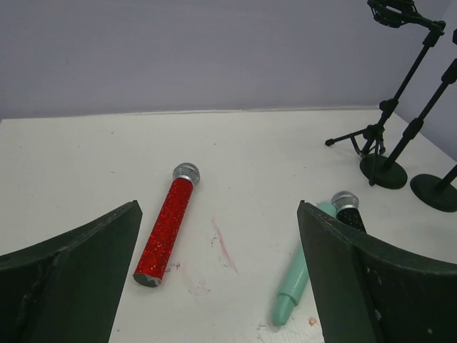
The black microphone seen at (345, 200) - right of the hand or not? Write 1 for yes and 0 for no. -> 1
what's the side-to-side gap from the fingers to the mint-green microphone seen at (295, 279) -> Maybe 4.0 inches to the right.
Question for the scene: gripper goes 1 inch ahead in its facing direction — is the mint-green microphone seen at (295, 279) still beyond it? Write 1 for yes and 0 for no. -> 1
At what distance from the camera does the black microphone seen at (345, 200) appear? -> I'd estimate 20.4 inches.
